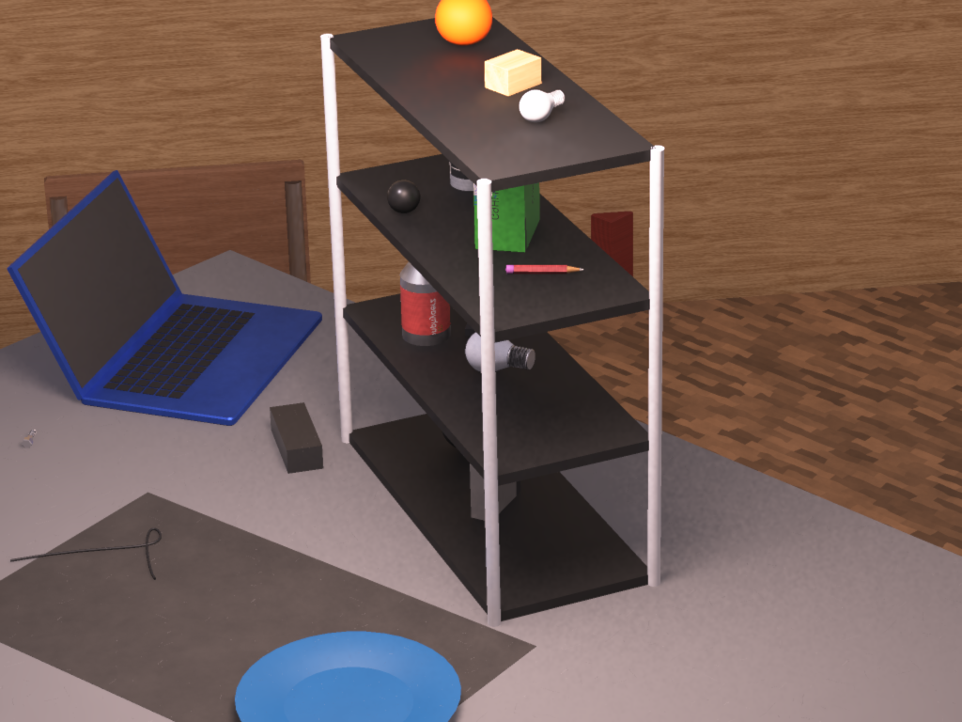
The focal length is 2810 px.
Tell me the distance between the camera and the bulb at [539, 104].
312 centimetres, roughly.
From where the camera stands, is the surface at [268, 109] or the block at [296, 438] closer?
Pretty sure it's the block at [296, 438].
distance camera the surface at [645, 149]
The surface at [645, 149] sits about 307 centimetres away.
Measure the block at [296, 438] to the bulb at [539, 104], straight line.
Approximately 68 centimetres.
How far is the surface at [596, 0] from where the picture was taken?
Roughly 567 centimetres.
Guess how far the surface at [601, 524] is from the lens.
Somewhere near 343 centimetres.
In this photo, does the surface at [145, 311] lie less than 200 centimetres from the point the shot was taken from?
No.
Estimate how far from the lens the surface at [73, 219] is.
That's 384 centimetres.
